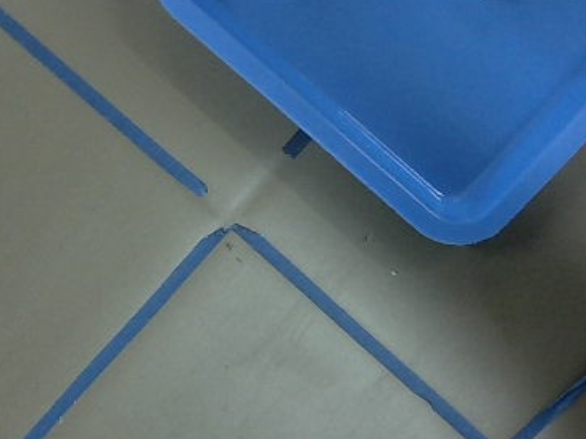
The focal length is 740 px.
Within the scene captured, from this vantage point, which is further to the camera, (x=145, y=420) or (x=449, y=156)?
(x=145, y=420)

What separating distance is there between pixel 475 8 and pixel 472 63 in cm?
3.3

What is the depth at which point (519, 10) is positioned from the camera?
1.479ft

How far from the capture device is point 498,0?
1.478ft

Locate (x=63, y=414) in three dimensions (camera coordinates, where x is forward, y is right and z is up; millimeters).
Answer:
(521, -160, -136)

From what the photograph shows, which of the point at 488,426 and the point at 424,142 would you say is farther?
the point at 488,426

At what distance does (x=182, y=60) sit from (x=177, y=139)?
5.1 centimetres

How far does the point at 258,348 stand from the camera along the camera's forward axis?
505 millimetres

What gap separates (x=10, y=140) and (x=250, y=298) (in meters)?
0.19

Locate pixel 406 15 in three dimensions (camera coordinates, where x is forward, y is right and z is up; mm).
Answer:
(454, 70, 126)

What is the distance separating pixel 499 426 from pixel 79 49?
37.1 cm

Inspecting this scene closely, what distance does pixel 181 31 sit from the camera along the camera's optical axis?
0.47 metres

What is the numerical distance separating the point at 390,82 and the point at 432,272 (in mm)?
126

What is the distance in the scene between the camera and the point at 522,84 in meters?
0.46

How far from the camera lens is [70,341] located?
0.51 metres

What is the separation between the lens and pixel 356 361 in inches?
19.80

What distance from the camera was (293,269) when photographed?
492 mm

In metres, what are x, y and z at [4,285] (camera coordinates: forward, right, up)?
(0.505, -0.198, -0.045)

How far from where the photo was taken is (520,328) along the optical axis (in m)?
0.49

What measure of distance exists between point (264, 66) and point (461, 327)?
213 mm
